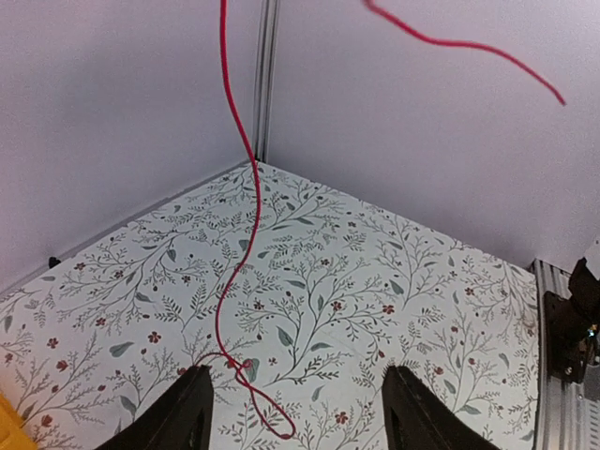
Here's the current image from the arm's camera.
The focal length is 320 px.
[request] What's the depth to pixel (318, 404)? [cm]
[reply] about 30.3 cm
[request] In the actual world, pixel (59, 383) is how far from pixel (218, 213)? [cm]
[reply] about 39.7 cm
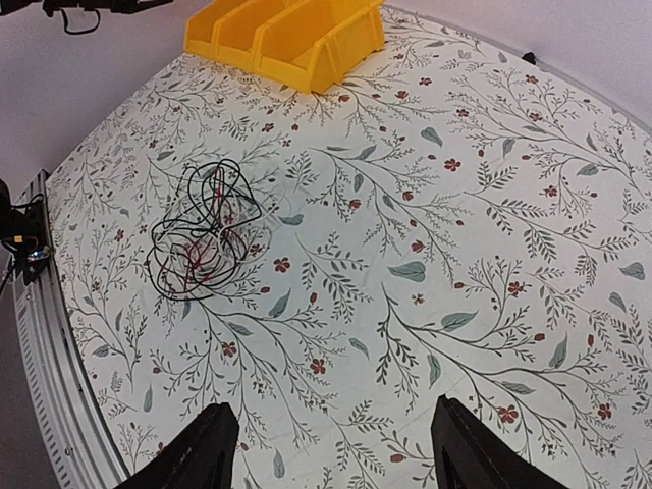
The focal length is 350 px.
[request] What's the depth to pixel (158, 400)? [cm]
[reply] about 29.9 cm
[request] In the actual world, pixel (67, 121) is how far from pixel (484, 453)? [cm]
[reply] about 86.1 cm
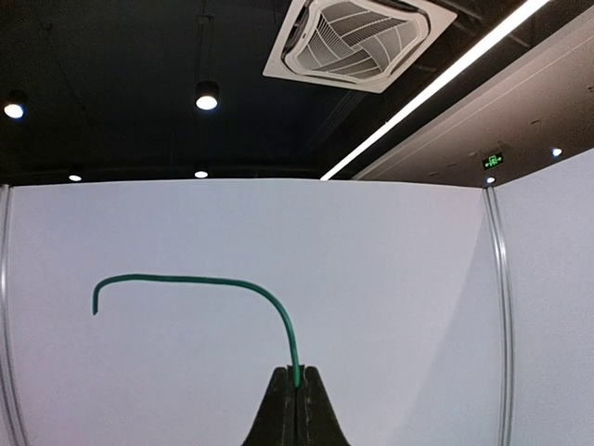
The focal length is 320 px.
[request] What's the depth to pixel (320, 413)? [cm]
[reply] about 6.5 cm
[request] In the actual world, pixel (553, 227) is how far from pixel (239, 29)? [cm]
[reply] about 267.5 cm
